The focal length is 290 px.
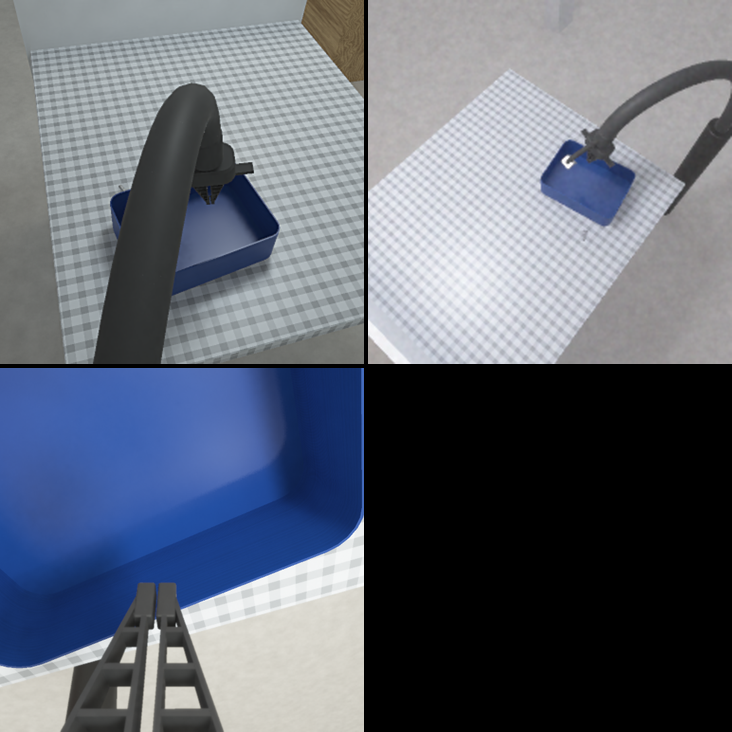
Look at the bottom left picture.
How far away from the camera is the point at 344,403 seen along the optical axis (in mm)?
139

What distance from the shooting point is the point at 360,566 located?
296 millimetres

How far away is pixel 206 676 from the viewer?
1698 millimetres

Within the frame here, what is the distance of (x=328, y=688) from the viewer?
2.02 metres

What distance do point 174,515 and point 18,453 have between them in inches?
4.31

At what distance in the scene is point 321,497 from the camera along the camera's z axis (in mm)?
197

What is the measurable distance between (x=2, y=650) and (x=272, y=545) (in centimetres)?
19.7

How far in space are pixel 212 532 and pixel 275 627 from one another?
4.636ft

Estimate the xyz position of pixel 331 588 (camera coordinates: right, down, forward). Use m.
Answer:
(0.159, 0.040, 0.310)

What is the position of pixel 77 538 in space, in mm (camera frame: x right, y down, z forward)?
(-80, -9, 225)

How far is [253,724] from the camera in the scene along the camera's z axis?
2204 mm

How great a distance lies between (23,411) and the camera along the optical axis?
17.0 centimetres

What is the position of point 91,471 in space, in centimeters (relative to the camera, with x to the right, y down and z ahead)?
(-6.0, -5.2, 19.6)

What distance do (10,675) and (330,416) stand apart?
372 millimetres

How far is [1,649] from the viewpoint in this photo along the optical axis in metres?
0.20

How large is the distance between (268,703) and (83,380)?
2287mm

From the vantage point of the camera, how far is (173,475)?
20.6 centimetres
